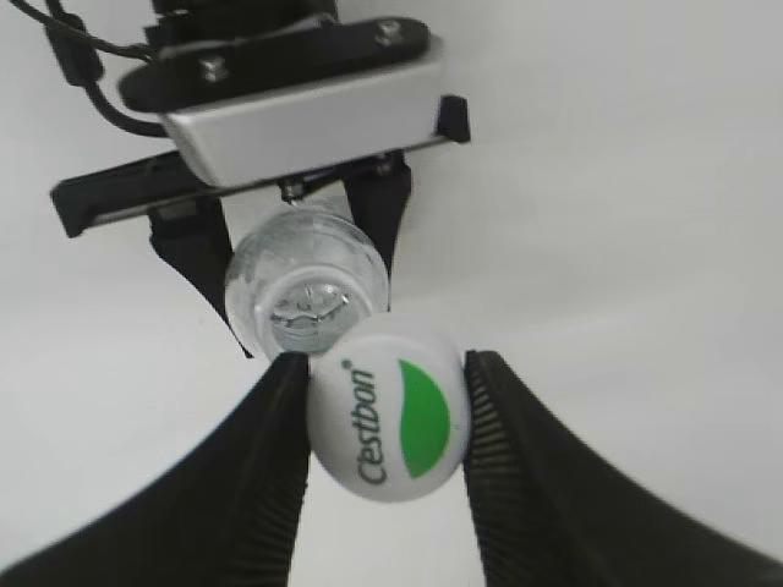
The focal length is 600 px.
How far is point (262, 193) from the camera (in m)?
0.311
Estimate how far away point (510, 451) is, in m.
0.086
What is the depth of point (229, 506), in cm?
7.0
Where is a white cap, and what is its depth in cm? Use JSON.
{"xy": [387, 423], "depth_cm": 10.2}
